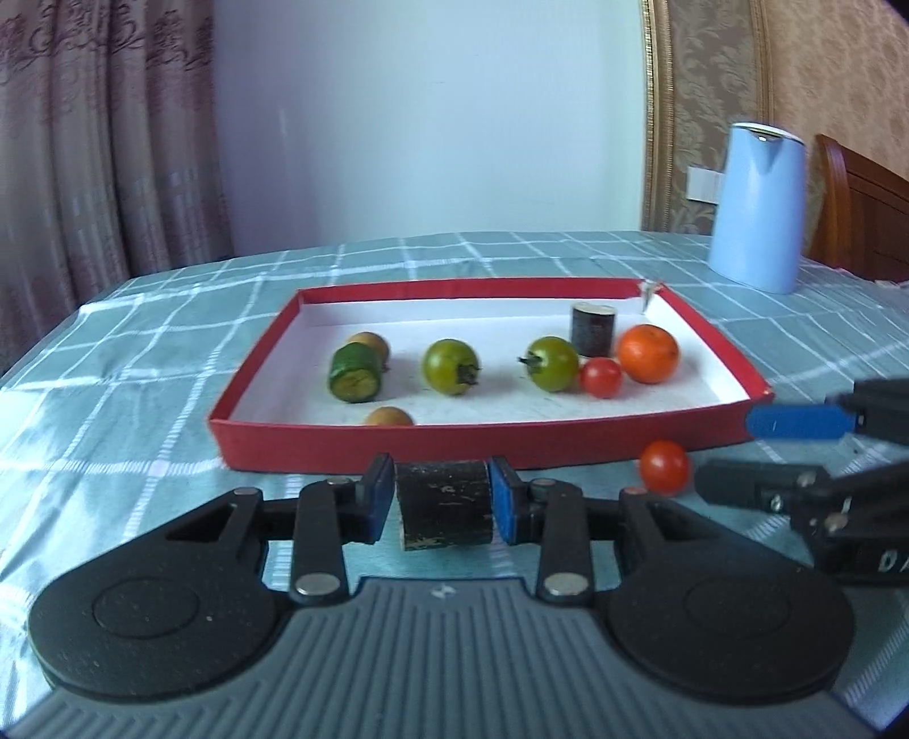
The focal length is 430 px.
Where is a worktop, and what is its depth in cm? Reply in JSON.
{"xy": [141, 351], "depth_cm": 33.0}
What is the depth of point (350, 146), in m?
1.07
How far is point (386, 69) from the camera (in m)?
0.95
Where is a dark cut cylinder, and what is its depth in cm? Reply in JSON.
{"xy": [443, 503], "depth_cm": 12.9}
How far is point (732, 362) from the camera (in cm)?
24.3
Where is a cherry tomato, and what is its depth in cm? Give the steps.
Position in the image: (601, 378)
Edges: (601, 357), (601, 399)
Size in the image = 399 − 357 = 42 px
True size ≈ 2.6 cm
Distance = focal length × true size / size in the image = 430 × 2.6 / 42 = 26.6 cm
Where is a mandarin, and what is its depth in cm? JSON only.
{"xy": [647, 353], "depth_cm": 25.6}
